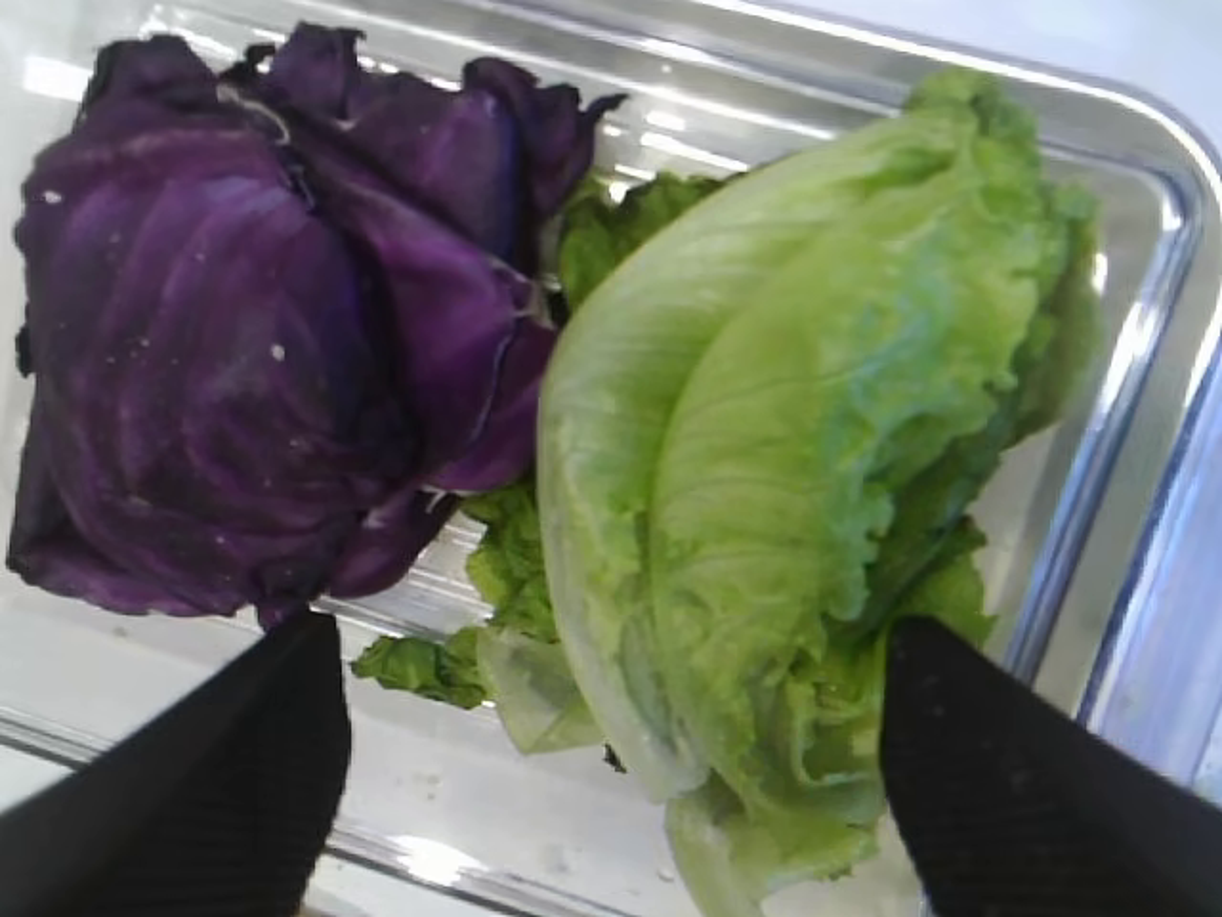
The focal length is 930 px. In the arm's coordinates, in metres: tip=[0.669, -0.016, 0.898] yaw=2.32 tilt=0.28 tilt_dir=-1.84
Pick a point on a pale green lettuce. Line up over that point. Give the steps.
Pale green lettuce: pixel (802, 440)
Going straight down, the gripper lands at: (641, 613)
Error right in the image ≈ 0.023 m
Error up in the image ≈ 0.032 m
Image right, in the arm's axes = (cos(yaw), sin(yaw)) = (cos(2.32), sin(2.32)) = (-0.681, 0.732)
Image up, in the arm's axes = (-sin(yaw), cos(yaw)) = (-0.732, -0.681)
Move = error right × image right + error up × image up = 0.023 × (-0.681, 0.732) + 0.032 × (-0.732, -0.681) = (-0.039, -0.005) m
Target = tip + move = (0.669, -0.016) + (-0.039, -0.005) = (0.630, -0.021) m
Distance to move = √((-0.039)² + (-0.005)²) = 0.039 m
Already lined up (within 0.02 m)? 0.039 ≥ 0.02, so no
